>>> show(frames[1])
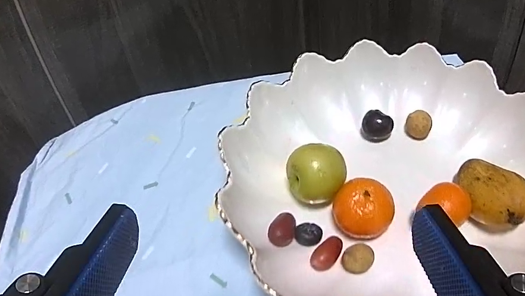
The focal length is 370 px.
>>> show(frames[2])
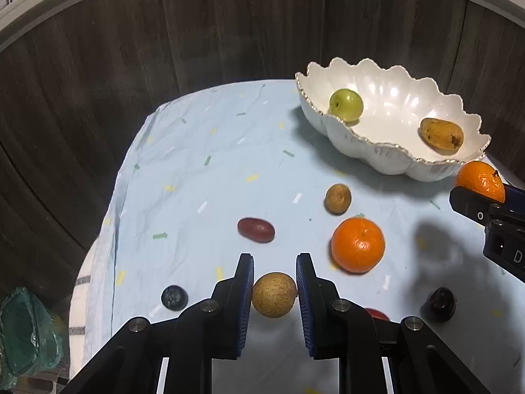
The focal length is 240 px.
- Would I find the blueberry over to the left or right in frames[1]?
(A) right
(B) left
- A
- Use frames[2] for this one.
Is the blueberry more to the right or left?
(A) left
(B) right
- A
